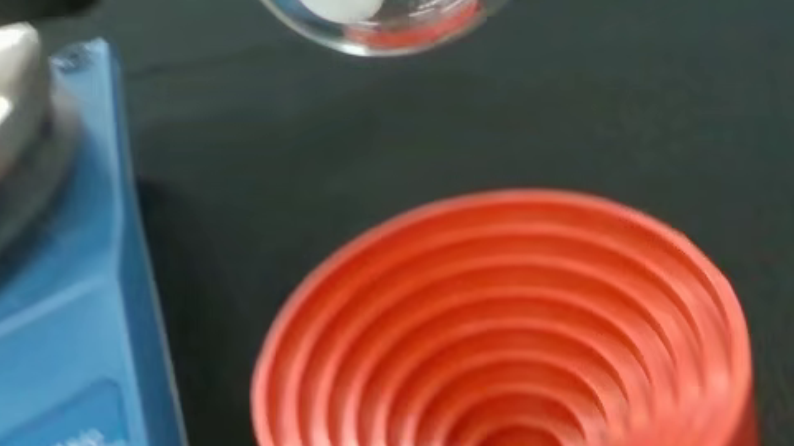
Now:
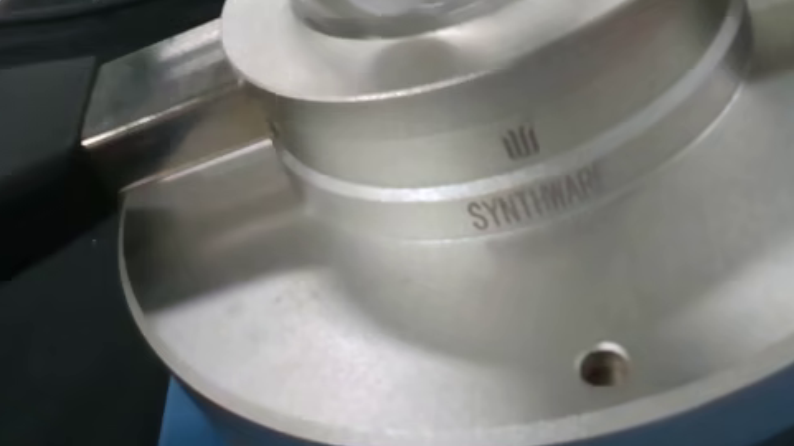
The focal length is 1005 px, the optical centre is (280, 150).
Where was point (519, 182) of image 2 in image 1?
out of view
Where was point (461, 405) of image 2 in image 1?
out of view
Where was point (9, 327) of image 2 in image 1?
out of view
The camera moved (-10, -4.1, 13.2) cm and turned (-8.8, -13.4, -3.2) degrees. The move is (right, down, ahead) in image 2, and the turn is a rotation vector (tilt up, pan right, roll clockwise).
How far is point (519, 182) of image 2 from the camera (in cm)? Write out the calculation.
In image 1: out of view, so can't triangulate
Depth: about 13.4 cm
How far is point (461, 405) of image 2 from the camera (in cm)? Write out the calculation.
In image 1: out of view, so can't triangulate
Depth: about 12.2 cm
